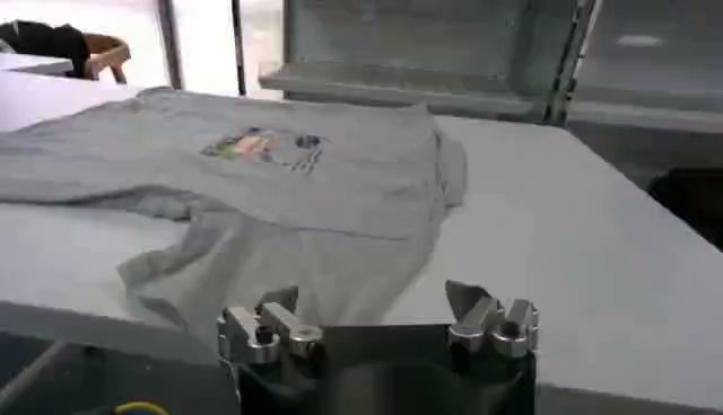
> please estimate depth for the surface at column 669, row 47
Around 136 centimeters
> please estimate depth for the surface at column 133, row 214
Around 31 centimeters
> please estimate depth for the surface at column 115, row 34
Around 189 centimeters
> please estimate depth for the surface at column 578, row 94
Around 125 centimeters
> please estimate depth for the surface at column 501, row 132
Around 57 centimeters
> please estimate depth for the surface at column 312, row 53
Around 154 centimeters
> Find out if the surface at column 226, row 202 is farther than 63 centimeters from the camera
No
